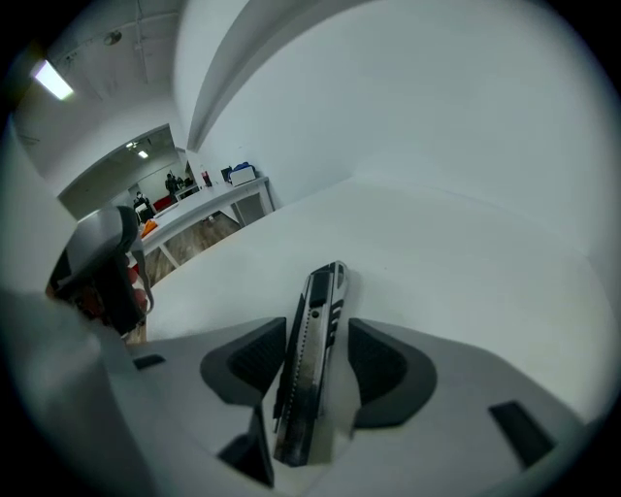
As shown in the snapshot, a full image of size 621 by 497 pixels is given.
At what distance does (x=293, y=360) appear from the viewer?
3.58 inches

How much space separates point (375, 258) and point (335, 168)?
17.53 inches

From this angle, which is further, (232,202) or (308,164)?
(232,202)

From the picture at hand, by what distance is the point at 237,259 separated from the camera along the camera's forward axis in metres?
0.215

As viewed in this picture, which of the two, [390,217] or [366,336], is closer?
[366,336]

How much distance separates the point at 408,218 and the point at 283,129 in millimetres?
641

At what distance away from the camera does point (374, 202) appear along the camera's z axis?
0.929 feet

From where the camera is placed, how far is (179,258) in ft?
6.226

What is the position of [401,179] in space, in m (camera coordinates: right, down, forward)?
(0.253, -0.193, 0.361)

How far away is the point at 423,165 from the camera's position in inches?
11.68

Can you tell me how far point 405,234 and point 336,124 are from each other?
17.00 inches

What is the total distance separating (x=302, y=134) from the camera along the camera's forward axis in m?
0.498

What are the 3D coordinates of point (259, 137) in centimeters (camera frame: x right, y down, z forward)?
(-29.4, -60.6, 67.5)

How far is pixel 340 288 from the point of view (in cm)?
12.5

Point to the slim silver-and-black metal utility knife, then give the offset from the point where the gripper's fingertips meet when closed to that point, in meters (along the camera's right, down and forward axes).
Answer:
(309, 379), offset (0.004, 0.037, -0.027)

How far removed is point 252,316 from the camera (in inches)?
5.37

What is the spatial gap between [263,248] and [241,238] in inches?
2.72

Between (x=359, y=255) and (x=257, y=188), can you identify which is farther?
(x=257, y=188)
